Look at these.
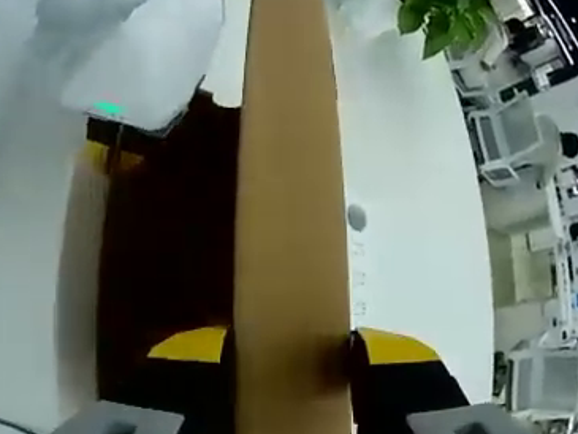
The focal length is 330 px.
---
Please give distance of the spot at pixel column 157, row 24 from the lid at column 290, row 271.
The vector from the spot at pixel column 157, row 24 to the lid at column 290, row 271 has a length of 107 millimetres.

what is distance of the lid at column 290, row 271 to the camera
The lid at column 290, row 271 sits 112 millimetres from the camera.

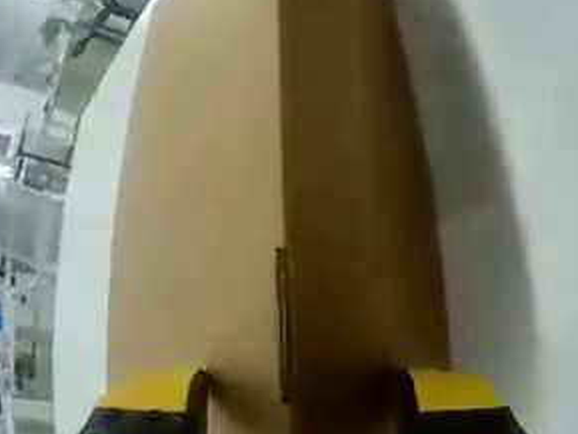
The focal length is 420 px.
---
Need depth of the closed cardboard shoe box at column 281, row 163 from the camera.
The depth of the closed cardboard shoe box at column 281, row 163 is 123 millimetres.

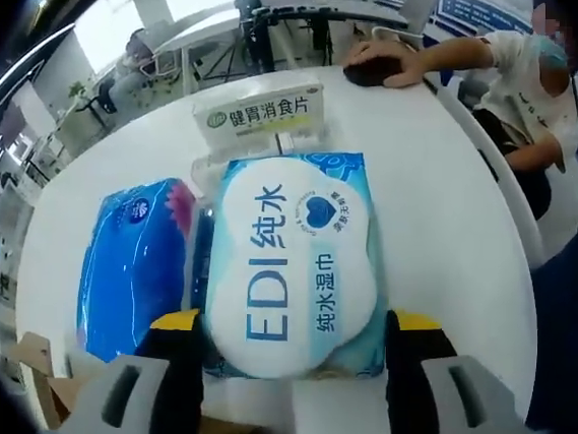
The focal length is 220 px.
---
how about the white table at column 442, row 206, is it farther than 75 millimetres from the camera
Yes

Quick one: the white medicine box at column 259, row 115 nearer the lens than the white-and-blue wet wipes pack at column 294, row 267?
No

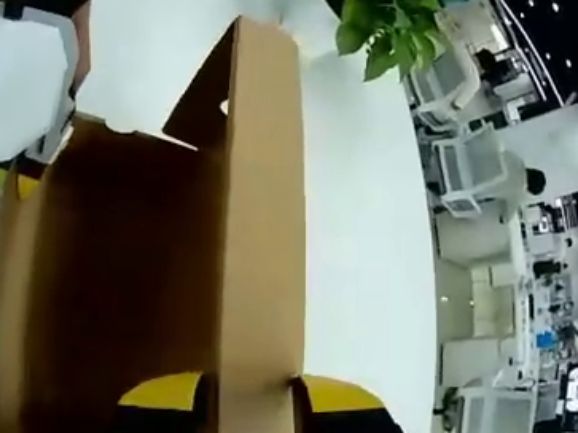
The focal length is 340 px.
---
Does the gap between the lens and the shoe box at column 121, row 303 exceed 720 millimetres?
No

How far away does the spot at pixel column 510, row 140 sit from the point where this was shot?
The z-distance from the camera to the spot at pixel column 510, row 140 is 4620 millimetres.

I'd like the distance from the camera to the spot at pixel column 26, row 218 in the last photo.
The depth of the spot at pixel column 26, row 218 in the last photo is 247 millimetres.

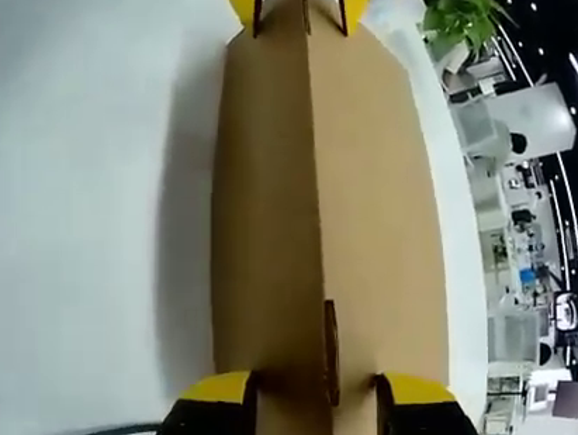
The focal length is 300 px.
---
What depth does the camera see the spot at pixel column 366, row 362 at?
The picture puts the spot at pixel column 366, row 362 at a depth of 110 millimetres.

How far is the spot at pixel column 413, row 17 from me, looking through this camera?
The spot at pixel column 413, row 17 is at a depth of 557 millimetres.

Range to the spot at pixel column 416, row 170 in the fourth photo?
The picture puts the spot at pixel column 416, row 170 in the fourth photo at a depth of 939 millimetres.

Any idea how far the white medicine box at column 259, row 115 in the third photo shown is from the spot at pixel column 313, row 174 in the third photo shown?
The segment joining the white medicine box at column 259, row 115 in the third photo shown and the spot at pixel column 313, row 174 in the third photo shown has a length of 100 millimetres.

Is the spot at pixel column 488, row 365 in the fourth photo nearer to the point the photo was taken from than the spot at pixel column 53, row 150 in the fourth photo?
No

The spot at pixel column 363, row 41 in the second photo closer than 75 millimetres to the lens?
No

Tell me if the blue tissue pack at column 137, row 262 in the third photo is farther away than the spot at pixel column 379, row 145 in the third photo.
No

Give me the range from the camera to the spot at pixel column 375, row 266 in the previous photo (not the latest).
The distance between the camera and the spot at pixel column 375, row 266 in the previous photo (not the latest) comes out to 647 millimetres.

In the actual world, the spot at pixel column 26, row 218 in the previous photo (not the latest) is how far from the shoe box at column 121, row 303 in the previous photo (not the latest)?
The distance from the spot at pixel column 26, row 218 in the previous photo (not the latest) to the shoe box at column 121, row 303 in the previous photo (not the latest) is 128 millimetres.

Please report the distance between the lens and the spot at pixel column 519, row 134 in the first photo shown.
From the lens, the spot at pixel column 519, row 134 in the first photo shown is about 2033 millimetres away.

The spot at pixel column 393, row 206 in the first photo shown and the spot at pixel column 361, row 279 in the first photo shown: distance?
Going straight from the spot at pixel column 393, row 206 in the first photo shown to the spot at pixel column 361, row 279 in the first photo shown covers 154 millimetres.

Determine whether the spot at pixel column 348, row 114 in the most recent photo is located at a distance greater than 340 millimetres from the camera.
No

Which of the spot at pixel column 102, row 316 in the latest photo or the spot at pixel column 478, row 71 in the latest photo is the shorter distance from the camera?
Between the spot at pixel column 478, row 71 in the latest photo and the spot at pixel column 102, row 316 in the latest photo, the nearer to the camera turns out to be the spot at pixel column 102, row 316 in the latest photo.

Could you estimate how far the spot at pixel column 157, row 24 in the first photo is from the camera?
The distance between the camera and the spot at pixel column 157, row 24 in the first photo comes out to 109 millimetres.

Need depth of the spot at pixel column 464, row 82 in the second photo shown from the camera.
The spot at pixel column 464, row 82 in the second photo shown sits 180 millimetres from the camera.

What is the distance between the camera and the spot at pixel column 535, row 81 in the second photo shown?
The picture puts the spot at pixel column 535, row 81 in the second photo shown at a depth of 151 millimetres.

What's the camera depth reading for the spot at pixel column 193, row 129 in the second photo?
The spot at pixel column 193, row 129 in the second photo appears at a camera distance of 170 millimetres.

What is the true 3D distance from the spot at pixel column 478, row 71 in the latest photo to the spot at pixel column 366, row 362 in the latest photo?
The straight-line distance between the spot at pixel column 478, row 71 in the latest photo and the spot at pixel column 366, row 362 in the latest photo is 6872 millimetres.

